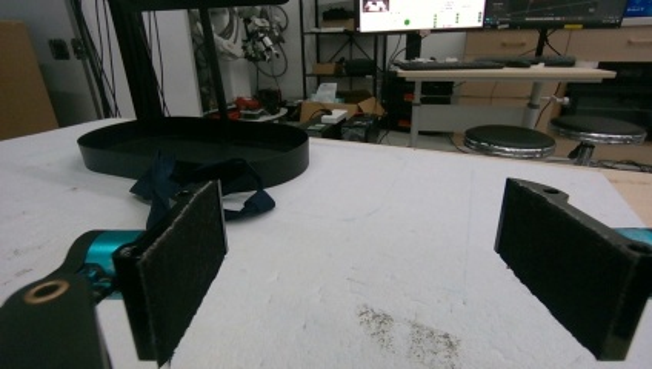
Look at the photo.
What's the spatial distance between the tray @ x=99, y=154 and the spot at x=485, y=89? I need it in cm. Just the number.
Answer:
243
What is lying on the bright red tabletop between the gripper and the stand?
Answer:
The tabletop is white; dark blue fabric lies there.
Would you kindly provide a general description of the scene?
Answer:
The view shows a workspace in which two dark gripper jaws extend over a white tabletop. A dark stand with an oval, raised-edge base is on the table, with a piece of dark blue fabric in front of it. In the background there are stools, a desk, monitors and shelving holding assorted equipment.
Which is nearest the camera out of the spot at x=531, y=51 and the tray @ x=99, y=154?
Answer:
tray @ x=99, y=154
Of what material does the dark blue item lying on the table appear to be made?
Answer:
It appears to be made of fabric.
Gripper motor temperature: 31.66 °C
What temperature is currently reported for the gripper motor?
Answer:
The reported gripper motor temperature is 31.66 °C.
Could you estimate how far the spot at x=256, y=66 is from the camera? I need it in cm. Just the number.
Answer:
360
How far from the spot at x=463, y=265 is the spot at x=617, y=137? I need it in cm. Just the number.
Answer:
142
